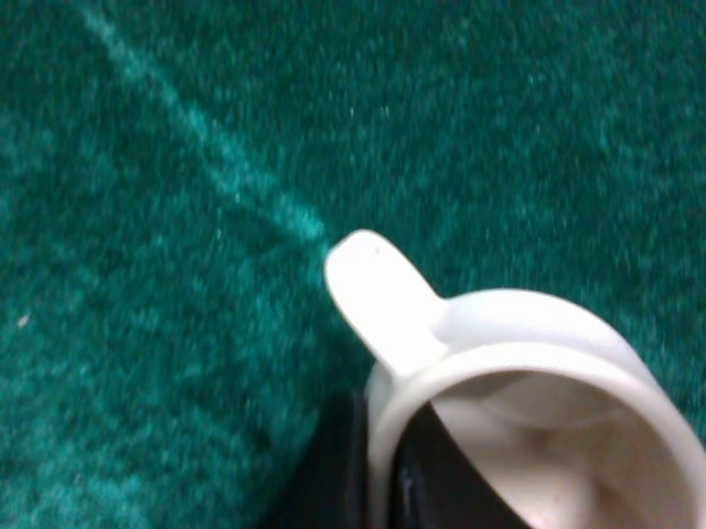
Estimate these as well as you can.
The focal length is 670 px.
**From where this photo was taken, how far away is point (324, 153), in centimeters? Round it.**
18 cm

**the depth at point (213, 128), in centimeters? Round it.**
18 cm

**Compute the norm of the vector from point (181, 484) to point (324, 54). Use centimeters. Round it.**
13 cm

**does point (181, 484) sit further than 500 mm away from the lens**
no

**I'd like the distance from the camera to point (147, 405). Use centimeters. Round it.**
19 cm

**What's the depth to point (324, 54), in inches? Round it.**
7 in

